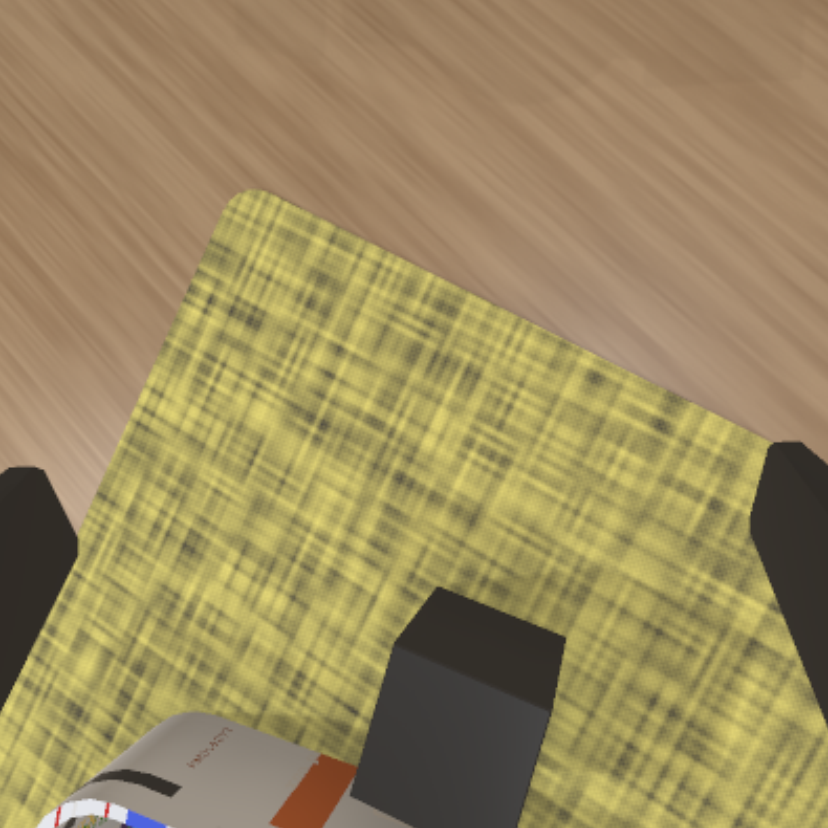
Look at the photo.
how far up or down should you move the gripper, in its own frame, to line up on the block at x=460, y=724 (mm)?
down 119
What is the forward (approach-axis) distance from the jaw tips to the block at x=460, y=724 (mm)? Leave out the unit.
31
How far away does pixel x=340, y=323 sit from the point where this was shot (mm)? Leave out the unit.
242
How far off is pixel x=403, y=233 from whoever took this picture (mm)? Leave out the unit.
238
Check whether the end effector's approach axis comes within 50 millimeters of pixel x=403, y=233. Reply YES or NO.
YES
